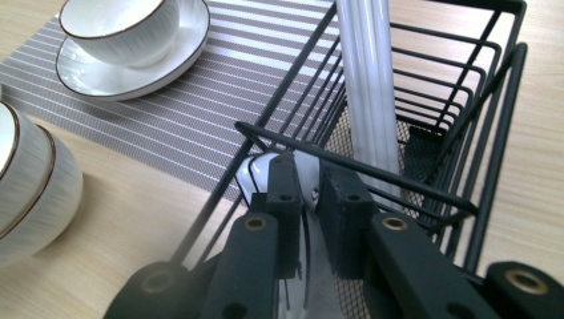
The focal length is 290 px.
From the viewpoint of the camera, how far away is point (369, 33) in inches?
5.41

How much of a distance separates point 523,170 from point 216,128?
26.3 centimetres

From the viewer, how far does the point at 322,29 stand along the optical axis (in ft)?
0.463

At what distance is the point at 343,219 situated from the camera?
75 millimetres

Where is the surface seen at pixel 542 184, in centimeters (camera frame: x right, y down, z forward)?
(19.7, 1.9, 21.7)

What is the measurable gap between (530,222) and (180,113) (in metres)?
0.313

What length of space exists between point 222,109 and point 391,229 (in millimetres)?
253

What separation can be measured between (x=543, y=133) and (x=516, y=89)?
0.684ft

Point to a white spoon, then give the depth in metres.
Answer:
(257, 174), 0.101 metres

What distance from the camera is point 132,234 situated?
24.2 cm

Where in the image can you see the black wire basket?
(426,100)

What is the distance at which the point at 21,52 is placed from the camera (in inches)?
15.62

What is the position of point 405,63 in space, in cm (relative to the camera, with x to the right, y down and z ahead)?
(12.6, -9.7, 29.3)

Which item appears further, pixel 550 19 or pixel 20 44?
pixel 20 44

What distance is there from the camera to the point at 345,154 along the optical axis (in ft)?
0.823

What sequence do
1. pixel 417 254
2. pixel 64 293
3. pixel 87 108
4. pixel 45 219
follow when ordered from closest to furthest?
pixel 417 254
pixel 45 219
pixel 64 293
pixel 87 108

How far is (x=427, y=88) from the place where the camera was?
10.80 inches

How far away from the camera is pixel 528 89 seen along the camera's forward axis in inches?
10.18

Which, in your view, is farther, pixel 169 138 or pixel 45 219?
pixel 169 138
